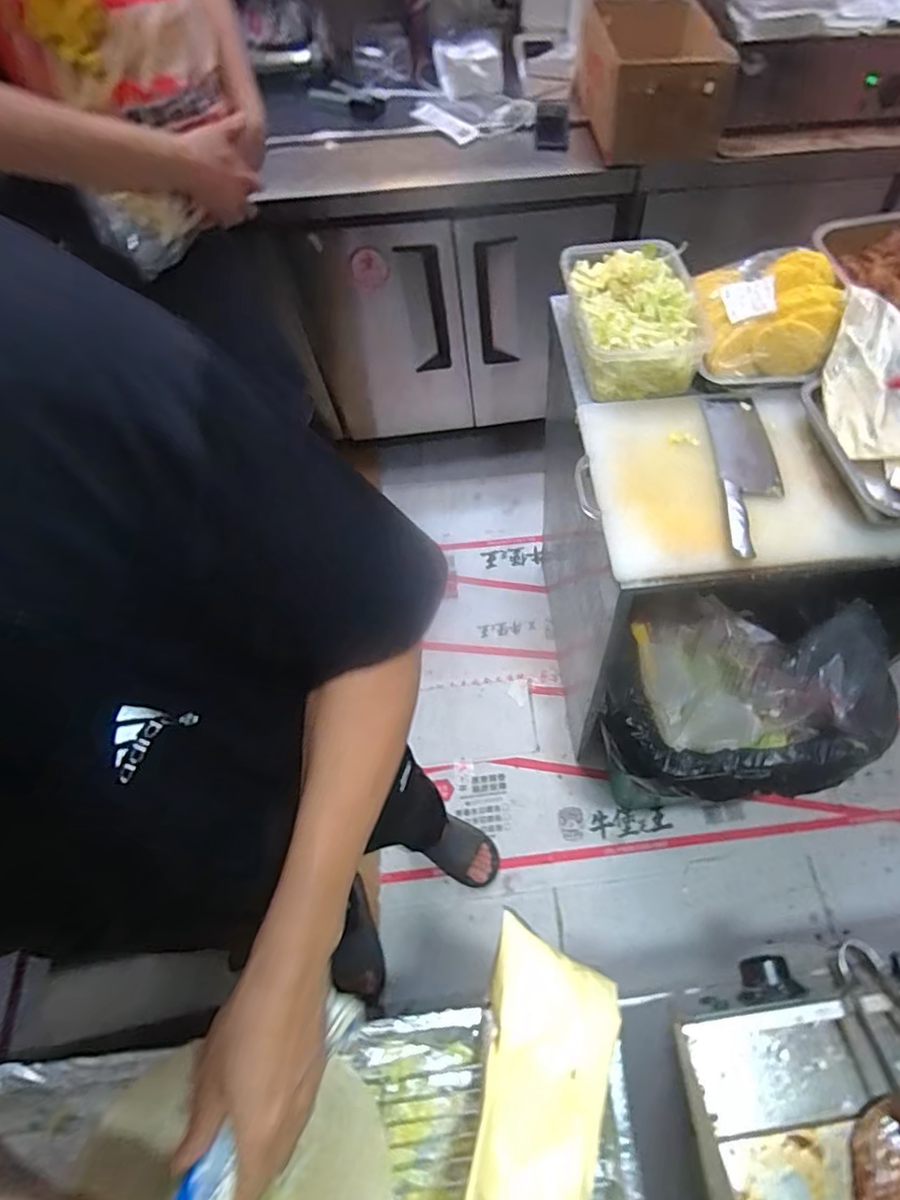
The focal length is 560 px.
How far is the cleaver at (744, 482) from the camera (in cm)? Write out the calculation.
Opposite edges: (720, 396), (752, 558)
Physical size ≈ 22.9 cm
Size in pixels = sqrt((752 - 720)^2 + (558 - 396)^2) = 165 px
Depth = focal length * physical size / size in pixels = 560 * 22.9 / 165 = 77.7 cm
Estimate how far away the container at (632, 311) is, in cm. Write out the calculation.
Opposite edges: (633, 241), (633, 400)
Physical size ≈ 24.8 cm
Size in pixels = 400 - 241 = 159 px
Depth = focal length * physical size / size in pixels = 560 * 24.8 / 159 = 87.3 cm
